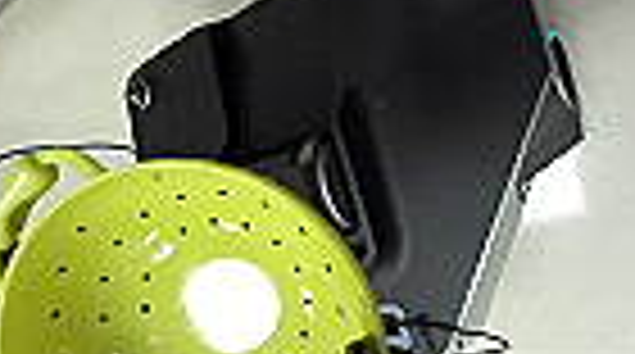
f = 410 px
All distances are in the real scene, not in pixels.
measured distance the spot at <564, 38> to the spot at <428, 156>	37 centimetres.
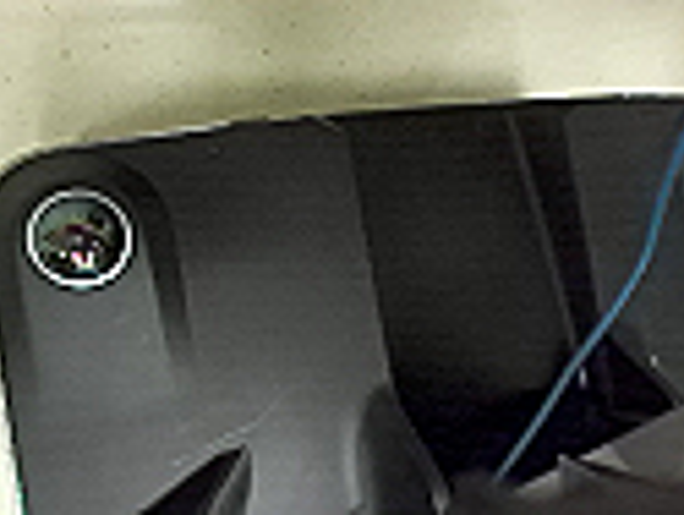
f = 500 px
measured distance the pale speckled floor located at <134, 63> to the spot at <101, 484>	44 centimetres.
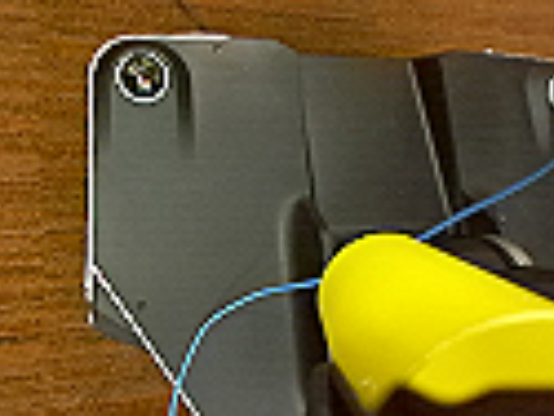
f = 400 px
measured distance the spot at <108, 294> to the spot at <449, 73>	48 centimetres.
